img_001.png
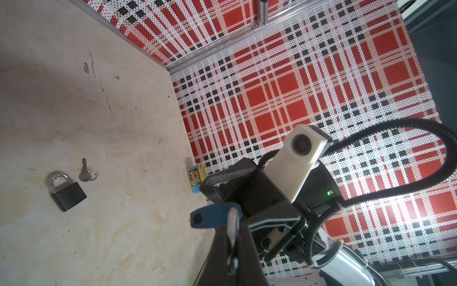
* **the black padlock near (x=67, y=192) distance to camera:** 9.4 inches.
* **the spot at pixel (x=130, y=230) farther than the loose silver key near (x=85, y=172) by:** 1.9 inches.
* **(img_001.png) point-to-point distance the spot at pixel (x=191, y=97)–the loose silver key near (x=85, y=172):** 21.6 inches.
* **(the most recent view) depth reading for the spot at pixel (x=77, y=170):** 10.6 inches.
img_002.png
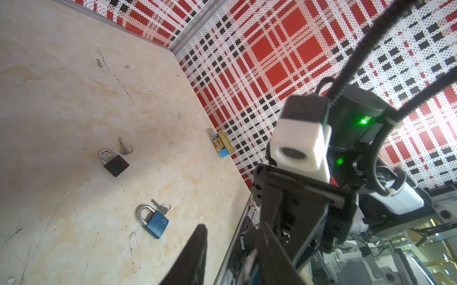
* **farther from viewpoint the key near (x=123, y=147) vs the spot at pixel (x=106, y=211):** The key near (x=123, y=147).
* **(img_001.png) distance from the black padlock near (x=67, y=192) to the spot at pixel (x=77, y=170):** 1.6 inches.
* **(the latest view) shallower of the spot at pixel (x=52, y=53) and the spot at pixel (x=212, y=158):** The spot at pixel (x=52, y=53).
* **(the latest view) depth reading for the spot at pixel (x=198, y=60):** 30.0 inches.
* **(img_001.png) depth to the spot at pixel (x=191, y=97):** 30.1 inches.
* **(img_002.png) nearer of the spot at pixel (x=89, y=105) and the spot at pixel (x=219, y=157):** The spot at pixel (x=89, y=105).
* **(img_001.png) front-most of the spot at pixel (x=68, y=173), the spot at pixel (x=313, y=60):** The spot at pixel (x=68, y=173).
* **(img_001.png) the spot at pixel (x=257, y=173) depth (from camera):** 7.7 inches.
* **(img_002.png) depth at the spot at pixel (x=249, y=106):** 28.8 inches.
